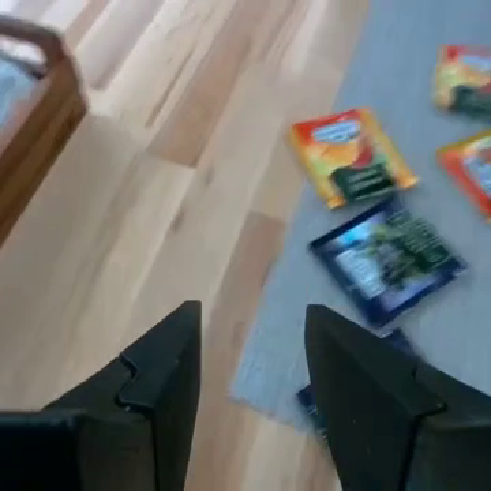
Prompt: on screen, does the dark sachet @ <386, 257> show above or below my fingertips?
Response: Above

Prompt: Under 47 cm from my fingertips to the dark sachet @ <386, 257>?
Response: Yes

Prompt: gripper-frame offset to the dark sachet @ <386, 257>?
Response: Right 9.2 cm / down 4.3 cm / forward 16.1 cm

